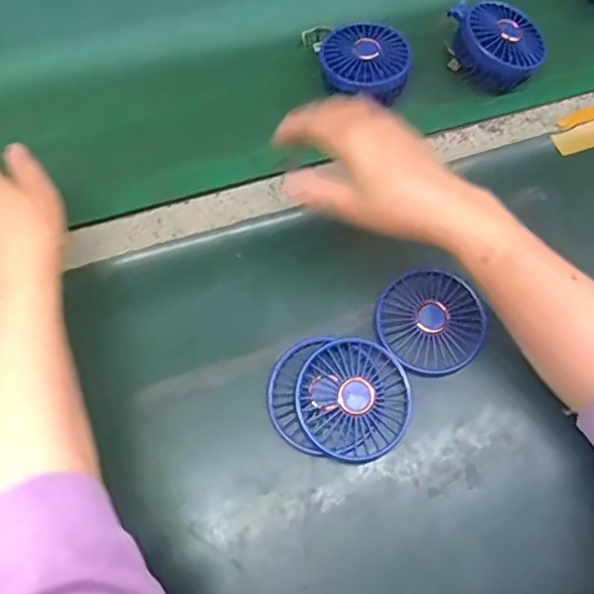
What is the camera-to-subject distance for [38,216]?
42.4cm

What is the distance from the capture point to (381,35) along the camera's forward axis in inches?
20.77

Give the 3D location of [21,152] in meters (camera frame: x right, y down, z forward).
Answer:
(-0.210, -0.112, 0.450)

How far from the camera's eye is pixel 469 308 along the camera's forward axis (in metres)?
0.452

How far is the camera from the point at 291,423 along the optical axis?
0.442 m

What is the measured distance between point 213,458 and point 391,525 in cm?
13.7

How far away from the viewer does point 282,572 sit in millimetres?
417

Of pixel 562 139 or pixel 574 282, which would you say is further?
pixel 562 139

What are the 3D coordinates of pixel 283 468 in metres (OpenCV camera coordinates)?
(-0.008, 0.123, 0.432)

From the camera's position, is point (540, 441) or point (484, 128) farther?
point (484, 128)

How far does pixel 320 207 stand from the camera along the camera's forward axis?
1.310 feet

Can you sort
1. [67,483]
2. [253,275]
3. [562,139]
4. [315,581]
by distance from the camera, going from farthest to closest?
[562,139]
[253,275]
[315,581]
[67,483]

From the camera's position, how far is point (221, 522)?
427 millimetres

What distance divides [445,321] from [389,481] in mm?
128

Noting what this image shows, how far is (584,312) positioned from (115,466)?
0.347m

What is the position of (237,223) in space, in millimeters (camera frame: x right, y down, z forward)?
(-51, -65, 500)

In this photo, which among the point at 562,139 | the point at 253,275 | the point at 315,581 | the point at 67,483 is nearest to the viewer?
the point at 67,483

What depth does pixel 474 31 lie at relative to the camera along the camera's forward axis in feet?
1.659

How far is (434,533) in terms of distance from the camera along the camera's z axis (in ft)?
1.385

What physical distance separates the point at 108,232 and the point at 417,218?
27.8 centimetres

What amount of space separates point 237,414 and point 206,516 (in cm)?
7.2

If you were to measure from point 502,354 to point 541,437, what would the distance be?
2.62 inches

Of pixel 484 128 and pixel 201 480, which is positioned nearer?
pixel 201 480
